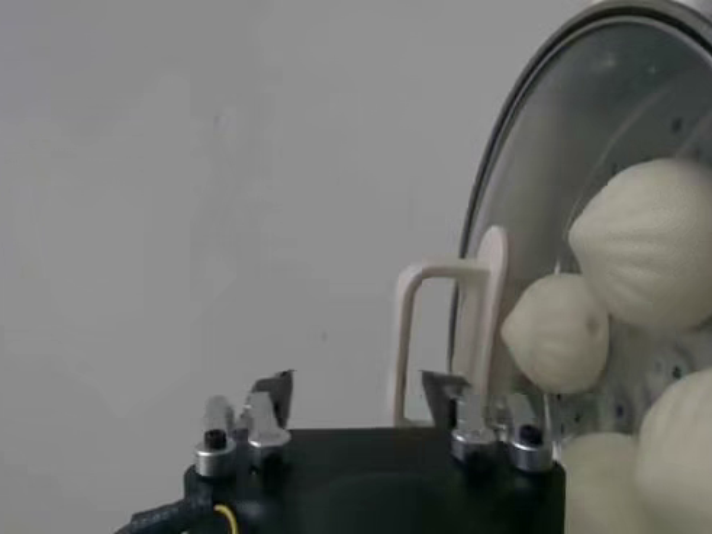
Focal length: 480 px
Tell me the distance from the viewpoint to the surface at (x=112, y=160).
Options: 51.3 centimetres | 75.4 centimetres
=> 51.3 centimetres
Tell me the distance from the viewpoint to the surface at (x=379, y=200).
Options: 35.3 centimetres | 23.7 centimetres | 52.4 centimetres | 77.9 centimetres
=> 52.4 centimetres
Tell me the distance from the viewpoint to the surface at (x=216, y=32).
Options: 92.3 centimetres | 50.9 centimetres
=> 50.9 centimetres
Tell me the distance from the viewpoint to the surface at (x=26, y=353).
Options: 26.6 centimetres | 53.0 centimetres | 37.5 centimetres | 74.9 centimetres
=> 53.0 centimetres
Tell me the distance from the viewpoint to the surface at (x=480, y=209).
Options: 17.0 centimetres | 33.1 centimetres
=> 33.1 centimetres
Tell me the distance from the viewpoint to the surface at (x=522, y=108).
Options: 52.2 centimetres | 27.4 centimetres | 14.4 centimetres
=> 27.4 centimetres
